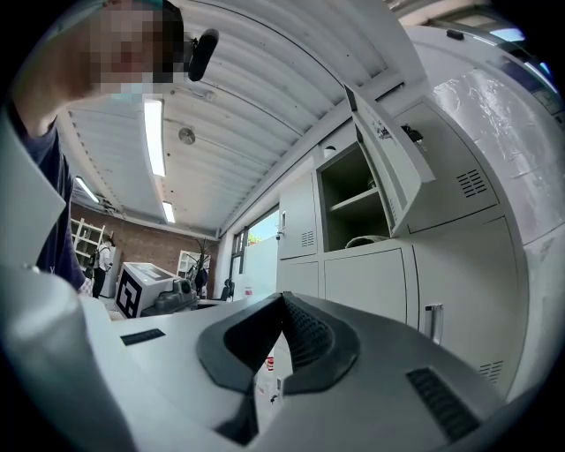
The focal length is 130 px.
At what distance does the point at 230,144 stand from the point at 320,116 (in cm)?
119.8

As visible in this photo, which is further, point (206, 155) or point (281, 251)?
point (206, 155)

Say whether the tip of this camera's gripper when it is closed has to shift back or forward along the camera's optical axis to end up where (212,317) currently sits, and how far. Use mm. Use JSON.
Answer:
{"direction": "back", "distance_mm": 48}

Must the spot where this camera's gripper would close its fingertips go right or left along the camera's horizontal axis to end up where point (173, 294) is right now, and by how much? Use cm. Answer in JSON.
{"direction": "left", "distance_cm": 14.3}

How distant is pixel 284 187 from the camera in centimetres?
202.8

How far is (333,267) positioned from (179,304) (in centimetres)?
43.9

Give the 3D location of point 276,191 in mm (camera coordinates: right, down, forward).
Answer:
(-113, -577, 2130)

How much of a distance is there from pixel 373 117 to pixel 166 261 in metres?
5.27

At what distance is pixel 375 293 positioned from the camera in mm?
305

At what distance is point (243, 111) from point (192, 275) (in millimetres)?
2016

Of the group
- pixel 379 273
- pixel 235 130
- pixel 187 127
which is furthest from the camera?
pixel 235 130

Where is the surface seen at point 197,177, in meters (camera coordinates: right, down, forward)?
(-1.601, -0.920, 2.144)

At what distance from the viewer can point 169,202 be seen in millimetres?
2377

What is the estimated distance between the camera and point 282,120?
130.8 cm

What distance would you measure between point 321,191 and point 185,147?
6.933 ft

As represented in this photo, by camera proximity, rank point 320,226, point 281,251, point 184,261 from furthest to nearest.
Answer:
point 184,261 > point 281,251 > point 320,226

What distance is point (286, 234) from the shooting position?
0.72 meters

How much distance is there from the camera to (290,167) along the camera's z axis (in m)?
1.75

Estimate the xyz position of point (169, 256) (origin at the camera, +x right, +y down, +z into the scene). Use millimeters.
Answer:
(-3716, 970, 3499)

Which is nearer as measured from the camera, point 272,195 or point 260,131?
point 260,131

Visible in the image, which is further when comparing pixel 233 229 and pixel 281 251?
pixel 233 229

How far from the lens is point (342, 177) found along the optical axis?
2.201ft

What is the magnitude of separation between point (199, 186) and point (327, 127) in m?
2.51

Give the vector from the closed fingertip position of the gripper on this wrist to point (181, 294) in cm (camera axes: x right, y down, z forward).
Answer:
(-13.8, 4.3, 4.3)

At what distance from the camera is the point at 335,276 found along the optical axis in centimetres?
42.7

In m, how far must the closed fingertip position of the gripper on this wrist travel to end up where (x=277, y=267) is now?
0.62

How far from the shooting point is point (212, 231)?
453.9 centimetres
